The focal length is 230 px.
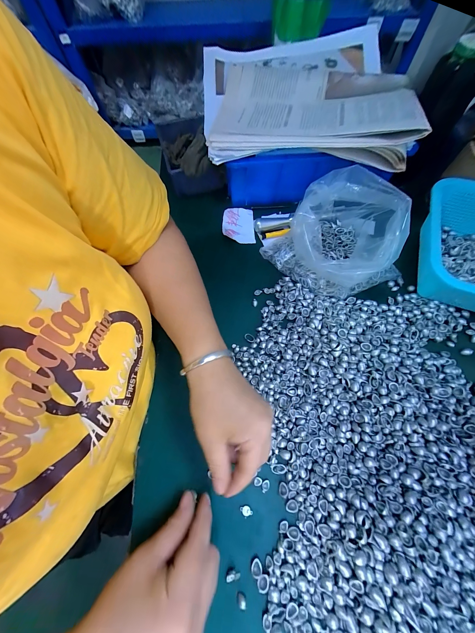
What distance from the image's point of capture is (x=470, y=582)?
20.0 centimetres

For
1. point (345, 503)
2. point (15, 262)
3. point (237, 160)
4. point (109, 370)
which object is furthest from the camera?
point (237, 160)

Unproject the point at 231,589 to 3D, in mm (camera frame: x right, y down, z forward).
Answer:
(-6, 250, 209)

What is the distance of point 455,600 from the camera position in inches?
7.60

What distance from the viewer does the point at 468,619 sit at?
18.9 centimetres

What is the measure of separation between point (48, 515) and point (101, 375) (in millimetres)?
86

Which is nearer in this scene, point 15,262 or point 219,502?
point 15,262

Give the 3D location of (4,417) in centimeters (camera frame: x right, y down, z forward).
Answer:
(-13.3, 5.8, 13.1)

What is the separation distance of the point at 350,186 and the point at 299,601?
0.455m

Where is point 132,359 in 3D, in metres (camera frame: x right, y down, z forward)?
(-0.092, 0.037, 0.201)

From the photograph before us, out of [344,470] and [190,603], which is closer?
[190,603]

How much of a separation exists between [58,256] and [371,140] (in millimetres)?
369

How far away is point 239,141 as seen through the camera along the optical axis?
32.0 cm

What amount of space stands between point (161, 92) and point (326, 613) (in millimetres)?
2572

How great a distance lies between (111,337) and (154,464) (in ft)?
0.530

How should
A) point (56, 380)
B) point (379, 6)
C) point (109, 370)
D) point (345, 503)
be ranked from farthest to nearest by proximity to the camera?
point (379, 6), point (345, 503), point (109, 370), point (56, 380)

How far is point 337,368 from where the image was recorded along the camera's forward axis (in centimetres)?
27.5

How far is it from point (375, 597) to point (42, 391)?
1.022 feet

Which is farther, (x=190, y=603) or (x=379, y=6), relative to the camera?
(x=379, y=6)

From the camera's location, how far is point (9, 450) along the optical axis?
5.20 inches

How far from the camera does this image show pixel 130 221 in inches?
8.28

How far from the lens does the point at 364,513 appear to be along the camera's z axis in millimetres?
218

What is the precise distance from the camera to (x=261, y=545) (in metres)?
0.223
